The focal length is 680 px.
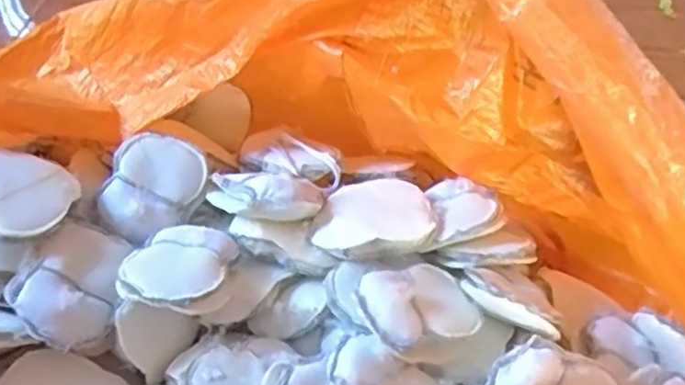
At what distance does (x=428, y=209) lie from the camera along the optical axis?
39.47 inches

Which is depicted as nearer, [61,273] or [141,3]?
[61,273]

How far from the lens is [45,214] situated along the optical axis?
2.868 feet

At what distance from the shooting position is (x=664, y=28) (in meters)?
1.78

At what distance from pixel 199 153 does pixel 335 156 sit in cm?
22.1

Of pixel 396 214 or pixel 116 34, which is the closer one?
pixel 396 214

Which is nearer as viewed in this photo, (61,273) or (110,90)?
(61,273)

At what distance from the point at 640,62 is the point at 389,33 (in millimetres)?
334

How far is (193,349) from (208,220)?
8.14 inches

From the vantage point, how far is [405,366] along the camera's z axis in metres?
0.86

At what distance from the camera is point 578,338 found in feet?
3.33

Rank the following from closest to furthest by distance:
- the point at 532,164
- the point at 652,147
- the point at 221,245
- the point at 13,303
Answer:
the point at 652,147 → the point at 13,303 → the point at 221,245 → the point at 532,164

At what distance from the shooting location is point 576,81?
0.74 meters

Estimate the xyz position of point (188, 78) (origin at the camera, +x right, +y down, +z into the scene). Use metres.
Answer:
(-0.243, -0.179, 1.060)

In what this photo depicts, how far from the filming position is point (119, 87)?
1.08 metres

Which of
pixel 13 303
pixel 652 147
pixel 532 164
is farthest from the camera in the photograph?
pixel 532 164

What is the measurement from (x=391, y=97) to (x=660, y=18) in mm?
1186

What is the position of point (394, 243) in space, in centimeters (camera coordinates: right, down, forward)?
(7.3, 7.2, 94.5)

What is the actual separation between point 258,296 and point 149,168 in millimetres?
249

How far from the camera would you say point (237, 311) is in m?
0.95

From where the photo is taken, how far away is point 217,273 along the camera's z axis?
0.88 meters

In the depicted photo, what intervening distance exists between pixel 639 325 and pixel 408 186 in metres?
0.40

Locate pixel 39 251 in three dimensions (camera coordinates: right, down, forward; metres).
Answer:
(-0.403, 0.078, 0.881)
